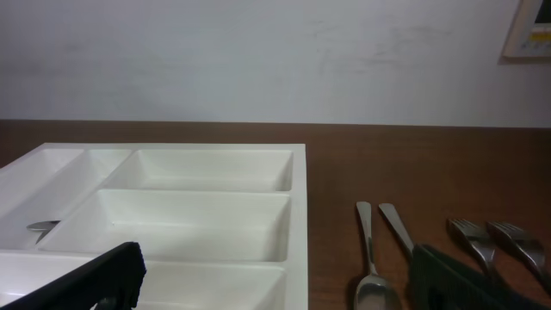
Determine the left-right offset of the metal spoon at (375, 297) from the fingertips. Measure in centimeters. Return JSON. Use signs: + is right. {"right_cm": 9.5}
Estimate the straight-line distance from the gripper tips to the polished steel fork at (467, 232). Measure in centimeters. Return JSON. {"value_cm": 31.4}
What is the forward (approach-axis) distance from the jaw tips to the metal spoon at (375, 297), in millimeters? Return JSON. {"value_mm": 108}
